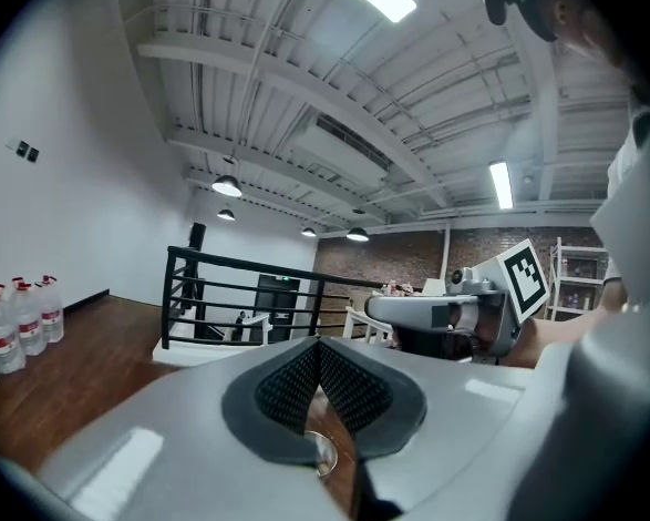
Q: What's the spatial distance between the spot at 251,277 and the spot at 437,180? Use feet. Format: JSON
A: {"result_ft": 20.1}
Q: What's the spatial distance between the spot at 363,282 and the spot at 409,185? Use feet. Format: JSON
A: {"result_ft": 7.6}
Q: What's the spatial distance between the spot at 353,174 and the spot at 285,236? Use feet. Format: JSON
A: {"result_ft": 13.4}
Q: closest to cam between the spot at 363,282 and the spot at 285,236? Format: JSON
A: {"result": "spot at 363,282"}
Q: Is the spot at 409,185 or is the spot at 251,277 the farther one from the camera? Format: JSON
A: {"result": "spot at 251,277"}
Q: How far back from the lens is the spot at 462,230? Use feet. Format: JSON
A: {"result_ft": 10.3}
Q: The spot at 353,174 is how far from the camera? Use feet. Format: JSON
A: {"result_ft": 8.6}
